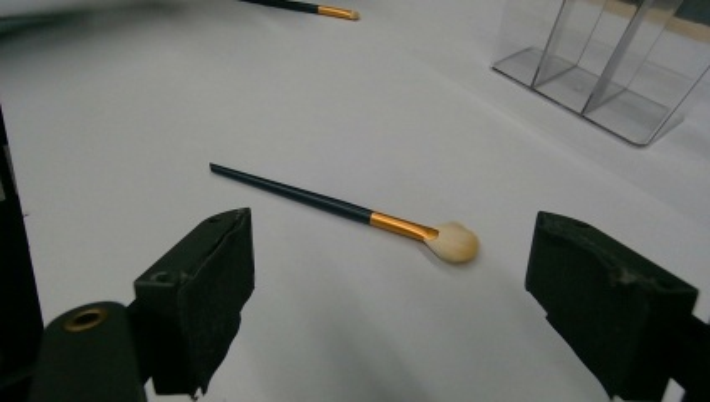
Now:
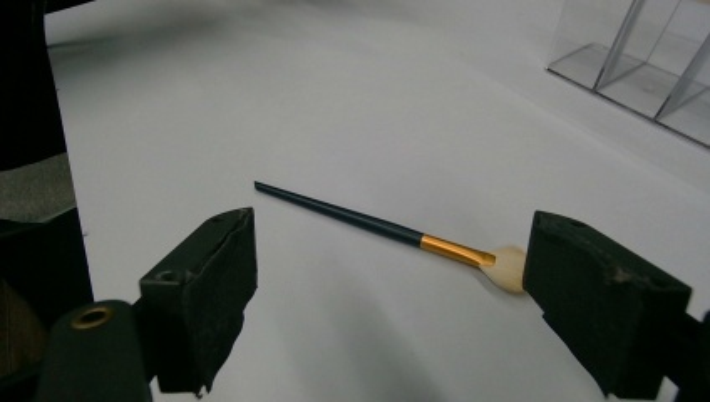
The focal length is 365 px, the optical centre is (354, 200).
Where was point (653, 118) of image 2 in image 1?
[581, 113]
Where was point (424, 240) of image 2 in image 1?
[373, 217]
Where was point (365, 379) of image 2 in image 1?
[313, 344]
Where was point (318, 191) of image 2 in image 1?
[274, 174]
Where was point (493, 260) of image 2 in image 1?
[436, 234]
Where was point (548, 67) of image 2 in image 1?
[492, 66]
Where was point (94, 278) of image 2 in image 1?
[35, 257]
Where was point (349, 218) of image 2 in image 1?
[302, 198]
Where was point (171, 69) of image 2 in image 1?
[126, 55]
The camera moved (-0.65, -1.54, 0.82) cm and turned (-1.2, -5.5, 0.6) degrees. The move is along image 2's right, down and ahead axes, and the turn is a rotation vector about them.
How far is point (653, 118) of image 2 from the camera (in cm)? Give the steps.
In image 1: (581, 113)
Lens distortion: small
Without the rotation = (581, 113) rotated by (1.2, 5.5, -0.6) degrees = (633, 96)
Parallax in y = 96 − 118 = -22 px
Pixels from centre = 96 − 200 = -104 px
Depth = (focal length × move down − pixels from centre × move ahead) / parallax = (365 × (-1.54) − (-104) × 0.82) / (-22) = (-562.1 − (-85.28)) / (-22) = -476.82 / (-22) = 21.7 cm
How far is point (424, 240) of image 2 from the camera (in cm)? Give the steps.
In image 1: (373, 217)
Lens distortion: small
Without the rotation = (373, 217) rotated by (1.2, 5.5, -0.6) degrees = (409, 209)
Parallax in y = 209 − 240 = -31 px
Pixels from centre = 209 − 200 = 9 px
Depth = (focal length × move down − pixels from centre × move ahead) / parallax = (365 × (-1.54) − 9 × 0.82) / (-31) = (-562.1 − 7.38) / (-31) = -569.48 / (-31) = 18.4 cm
